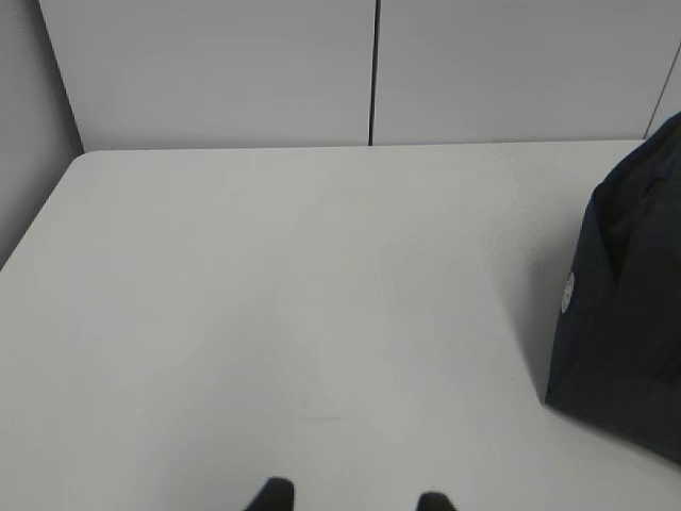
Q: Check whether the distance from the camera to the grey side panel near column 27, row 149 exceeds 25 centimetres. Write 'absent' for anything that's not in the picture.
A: yes
